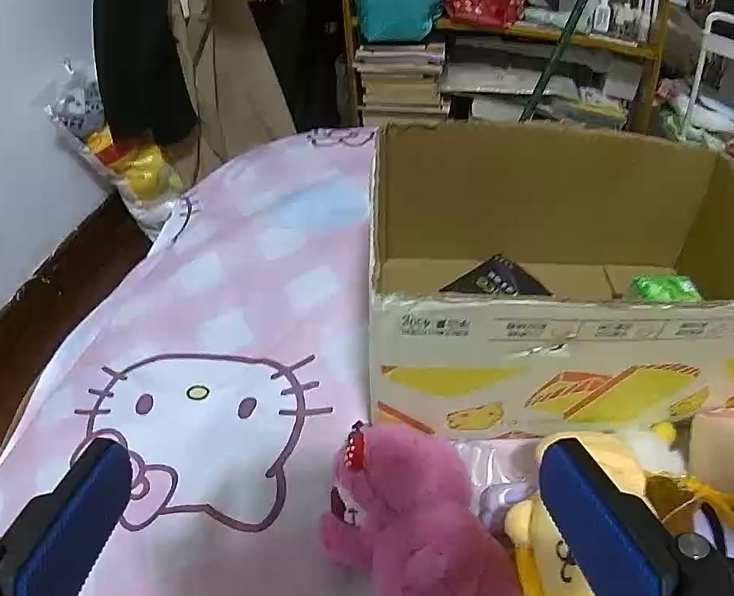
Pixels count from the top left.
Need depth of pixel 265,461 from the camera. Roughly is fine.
25 cm
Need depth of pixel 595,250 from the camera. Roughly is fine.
32 cm
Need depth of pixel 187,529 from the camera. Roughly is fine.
22 cm
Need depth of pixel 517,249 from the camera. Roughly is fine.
33 cm
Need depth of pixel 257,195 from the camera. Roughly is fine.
45 cm
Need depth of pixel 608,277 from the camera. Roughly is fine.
32 cm
